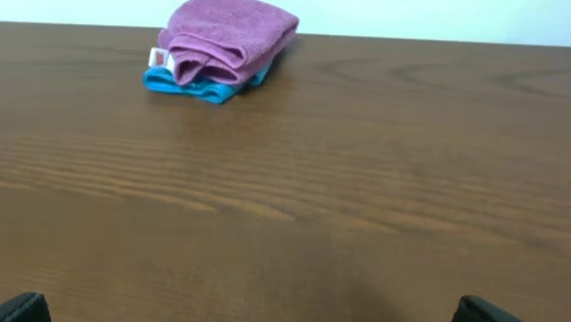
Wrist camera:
How far is it, along the gripper's heading, from the fingertips to the blue cloth at [178, 82] (mm)? -> 377
By how much, and which way, is the blue cloth at [178, 82] off to the side of the gripper (mm)? Use signs: + is right. -> -72
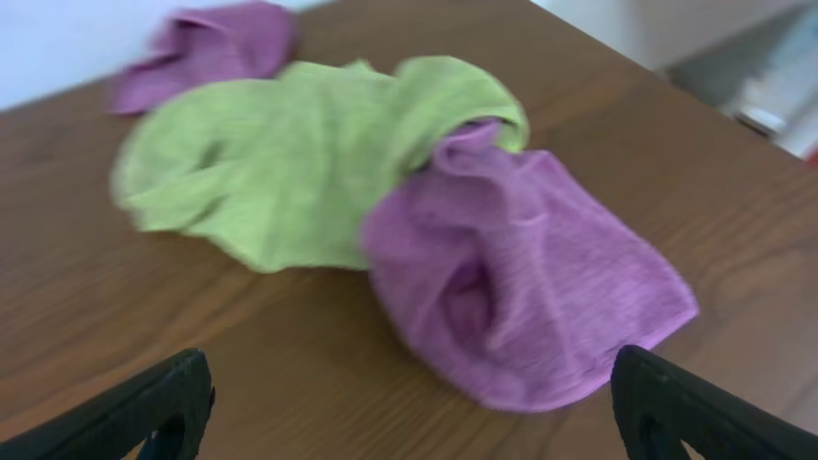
How far is it, along the gripper's heading, from the fingertips to the cloth at [524, 294] (mm)? -> 145
By how much, and which way, is the cloth at [524, 294] off to the side of the gripper (mm)? Use signs: + is right. -> +73
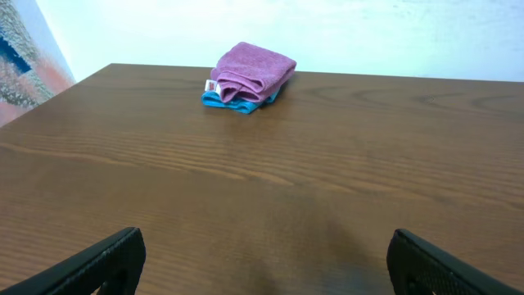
How far is it, along the gripper's heading, from the fingertips to the small white tag at [214, 86] (mm)? -> 383
By how much, and which way, is the cloth at [251, 70] off to the side of the gripper (mm)? Count right as positive. -> -21
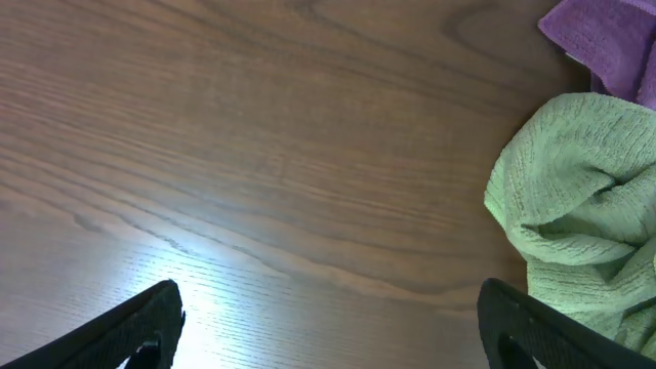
How far is it, along the gripper's heading, from the fingertips to the green towel at [574, 195] (mm)? -> 172
By how much, and which way, is the green towel at [574, 195] off to the side of the gripper (mm)? Use signs: + is right. -> +204
